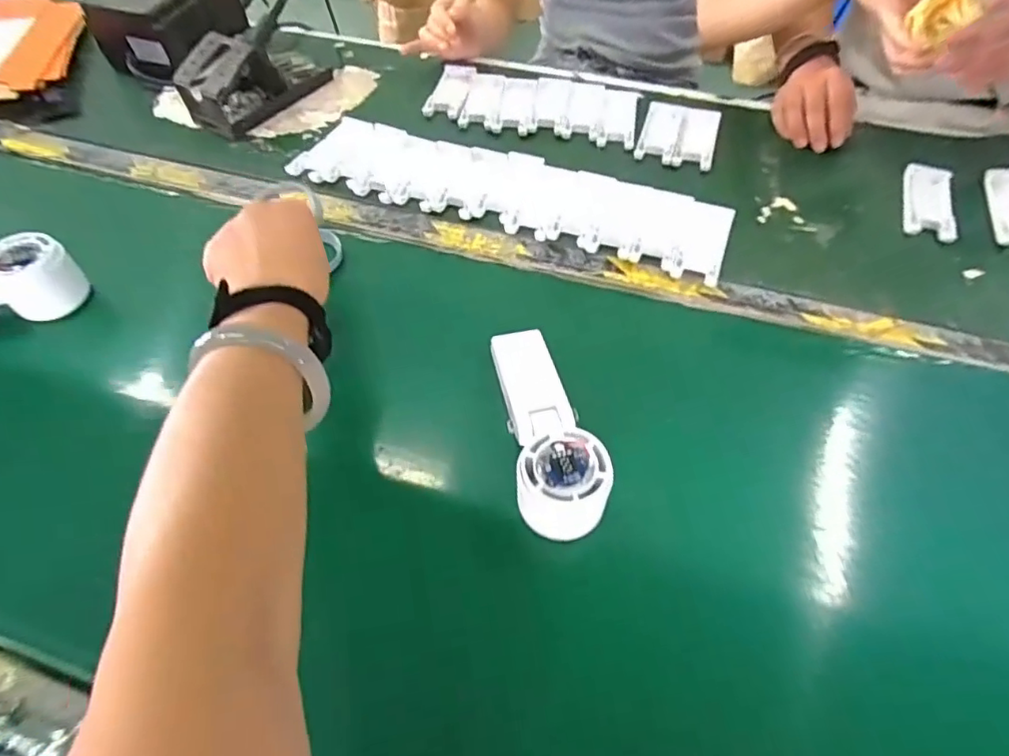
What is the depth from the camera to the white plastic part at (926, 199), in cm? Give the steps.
Edges: (937, 168), (937, 240)
Physical size across the view ≈ 7.1 cm
Size in the image = 240 - 168 = 72 px
Focal length ≈ 570 px
Depth = focal length * physical size / size in the image = 570 * 7.1 / 72 = 56.2 cm
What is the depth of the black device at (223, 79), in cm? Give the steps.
Edges: (184, 59), (265, 119)
Physical size across the view ≈ 11.0 cm
Size in the image = sqrt((265 - 184)^2 + (119 - 59)^2) = 101 px
Depth = focal length * physical size / size in the image = 570 * 11.0 / 101 = 62.1 cm
